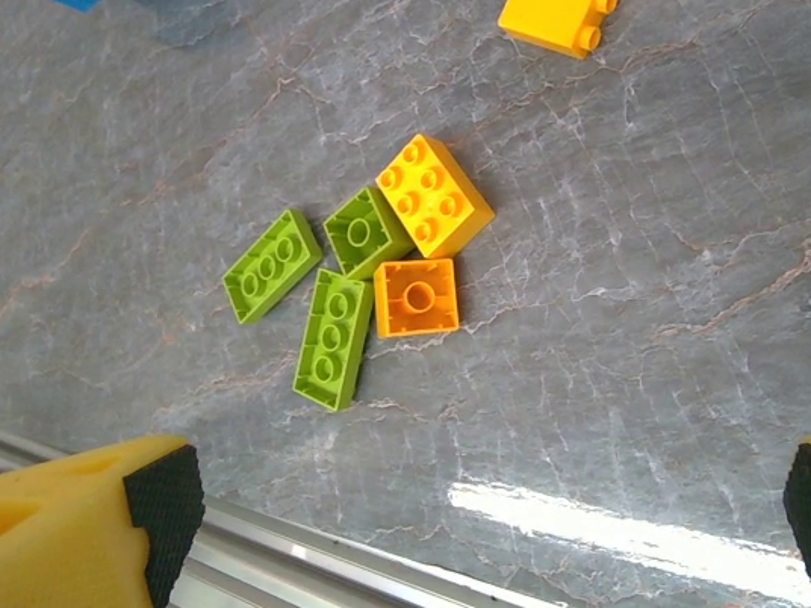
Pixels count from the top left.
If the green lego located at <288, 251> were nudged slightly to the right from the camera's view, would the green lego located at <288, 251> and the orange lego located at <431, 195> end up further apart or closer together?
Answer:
closer together
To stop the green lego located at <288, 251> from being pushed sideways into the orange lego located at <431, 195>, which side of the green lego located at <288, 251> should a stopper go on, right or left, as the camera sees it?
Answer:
right
